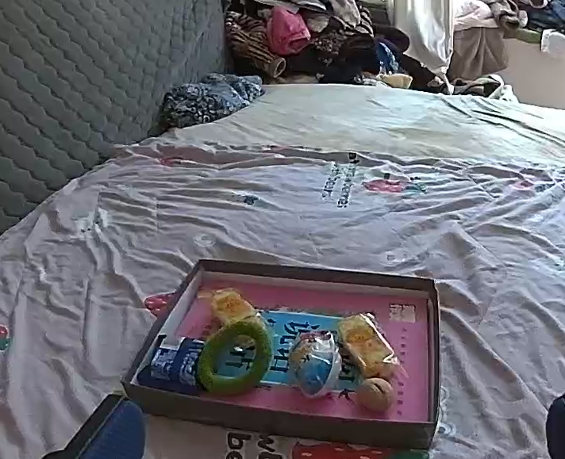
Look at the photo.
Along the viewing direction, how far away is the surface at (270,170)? Depth: 94 cm.
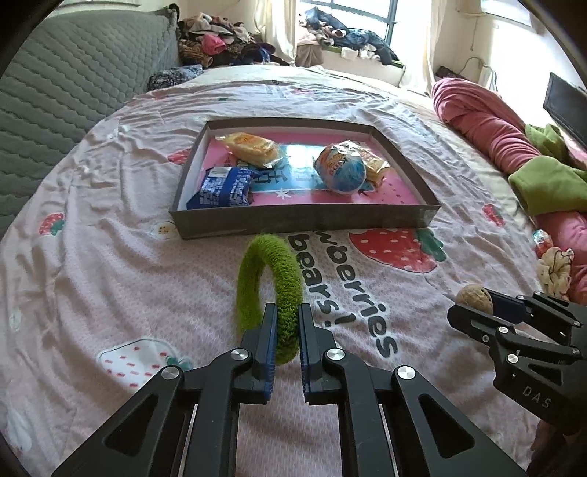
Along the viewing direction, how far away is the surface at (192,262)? Depth: 19 cm.
